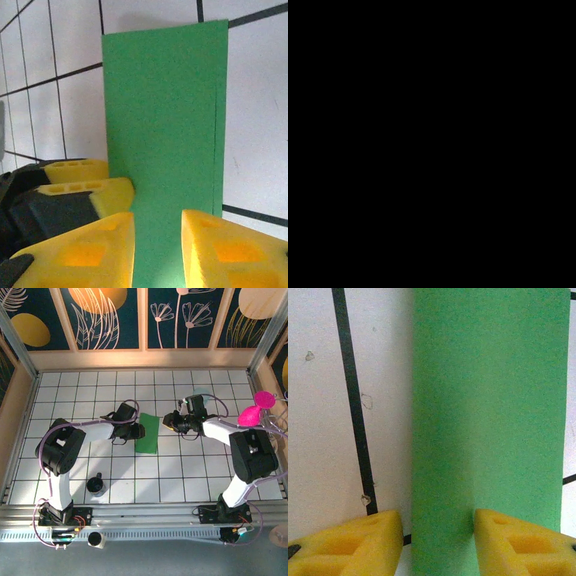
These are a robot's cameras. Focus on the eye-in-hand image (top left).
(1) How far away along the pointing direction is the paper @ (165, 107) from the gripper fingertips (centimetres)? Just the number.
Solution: 9.4
